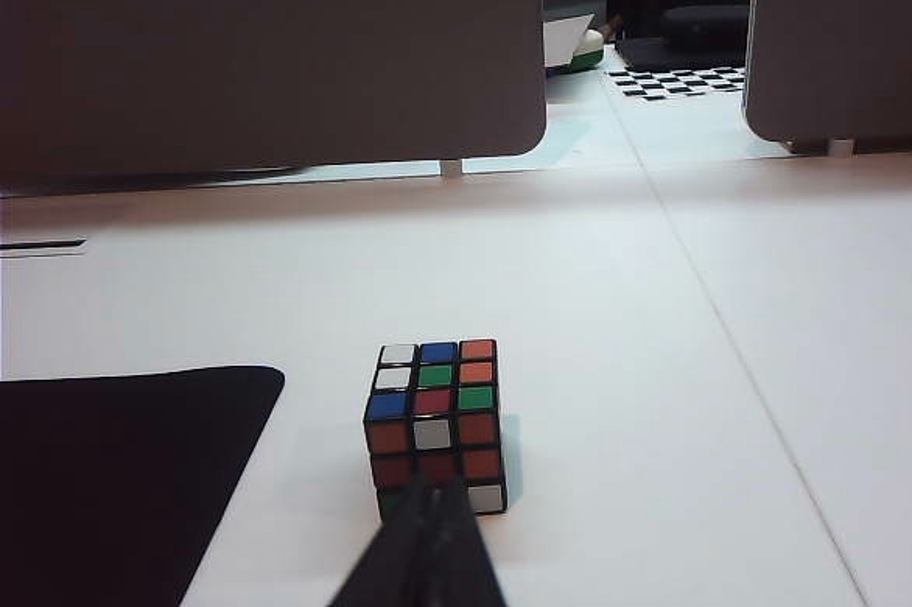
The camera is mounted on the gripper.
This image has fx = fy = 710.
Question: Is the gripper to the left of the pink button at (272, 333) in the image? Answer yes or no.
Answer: Pink button not visible

